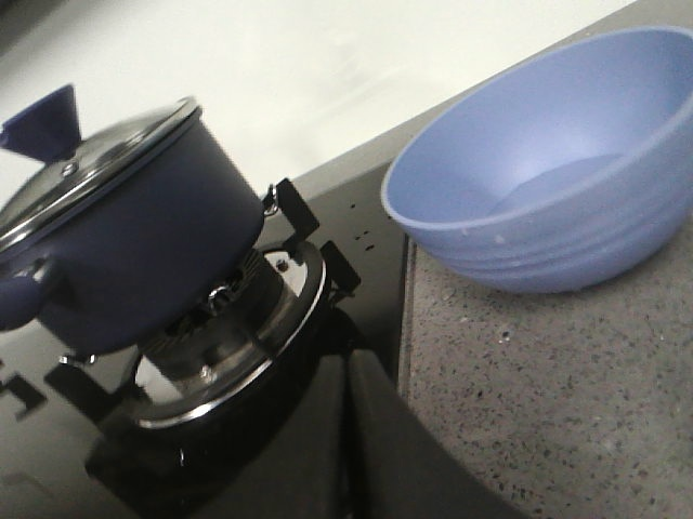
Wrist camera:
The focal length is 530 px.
Operator: How far from the camera would you say the spot at (143, 281) is?
Robot: Around 29.2 cm.
Operator: Now find how far the light blue bowl @ (552, 174) is from the speckled counter @ (541, 401).
Robot: They're about 14.7 cm apart.
Operator: Depth check: which is nearer the camera, the speckled counter @ (541, 401) or the pot @ (131, 249)?
Robot: The speckled counter, I think.
